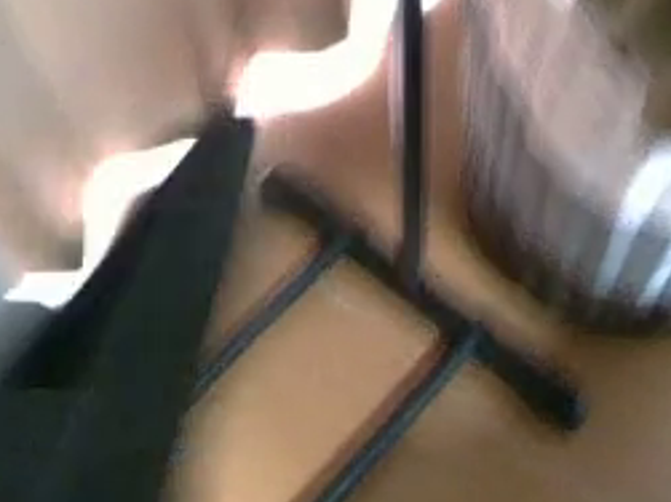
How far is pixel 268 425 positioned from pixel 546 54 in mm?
433

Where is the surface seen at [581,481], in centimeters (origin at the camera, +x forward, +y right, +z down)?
(76.4, 21.6, 20.2)

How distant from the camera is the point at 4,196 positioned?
67.5 cm

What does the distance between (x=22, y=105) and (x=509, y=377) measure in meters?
0.45

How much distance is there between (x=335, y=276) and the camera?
32.88 inches

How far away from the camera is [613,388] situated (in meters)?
0.79

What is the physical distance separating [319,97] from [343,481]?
35.1cm

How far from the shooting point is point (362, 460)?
759 mm

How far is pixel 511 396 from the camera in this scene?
31.09 inches

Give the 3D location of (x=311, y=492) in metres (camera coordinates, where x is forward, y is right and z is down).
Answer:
(0.752, -0.015, 0.196)

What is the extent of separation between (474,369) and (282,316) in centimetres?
18.0

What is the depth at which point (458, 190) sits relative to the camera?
854 millimetres

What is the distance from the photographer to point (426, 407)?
0.79m

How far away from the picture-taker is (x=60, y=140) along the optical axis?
2.223ft

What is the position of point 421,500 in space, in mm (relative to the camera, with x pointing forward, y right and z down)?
(761, 75, 210)

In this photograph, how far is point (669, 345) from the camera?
79.5cm
